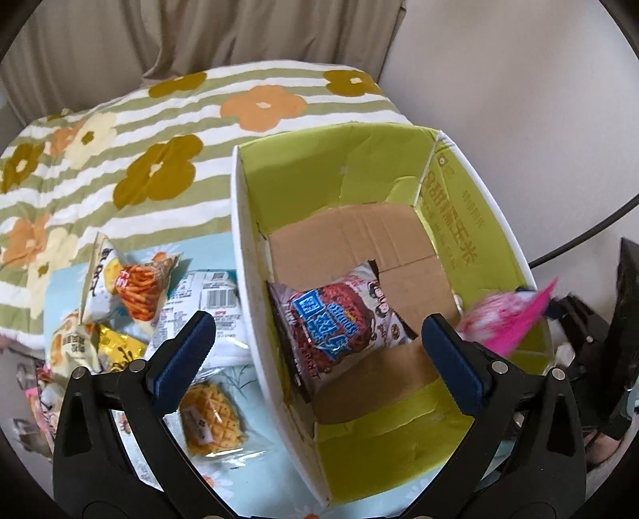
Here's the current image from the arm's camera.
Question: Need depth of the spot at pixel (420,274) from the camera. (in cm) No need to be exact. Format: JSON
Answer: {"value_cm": 31}

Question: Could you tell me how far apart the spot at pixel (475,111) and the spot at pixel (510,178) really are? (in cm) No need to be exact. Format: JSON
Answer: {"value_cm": 26}

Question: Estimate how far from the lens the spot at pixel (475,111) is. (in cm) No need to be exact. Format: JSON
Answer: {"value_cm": 63}

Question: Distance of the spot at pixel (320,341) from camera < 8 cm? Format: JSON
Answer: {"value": false}

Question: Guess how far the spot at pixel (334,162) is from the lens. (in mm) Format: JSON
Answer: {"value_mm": 275}

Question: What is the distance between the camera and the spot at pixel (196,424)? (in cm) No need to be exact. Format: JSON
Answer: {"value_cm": 17}

